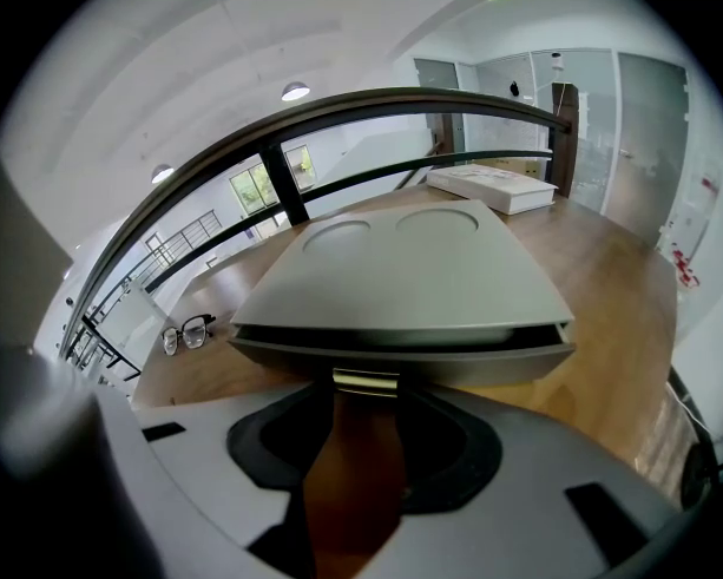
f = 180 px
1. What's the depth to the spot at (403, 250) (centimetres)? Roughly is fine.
Maybe 15 centimetres.
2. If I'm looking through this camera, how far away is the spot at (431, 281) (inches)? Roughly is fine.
About 4 inches from the camera.
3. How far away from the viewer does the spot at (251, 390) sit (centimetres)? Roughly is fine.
Looks like 14 centimetres.
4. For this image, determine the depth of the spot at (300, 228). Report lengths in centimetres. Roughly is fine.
43 centimetres.
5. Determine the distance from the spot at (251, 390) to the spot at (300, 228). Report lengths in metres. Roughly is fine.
I'd say 0.40 metres.
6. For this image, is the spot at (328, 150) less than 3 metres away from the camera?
No.
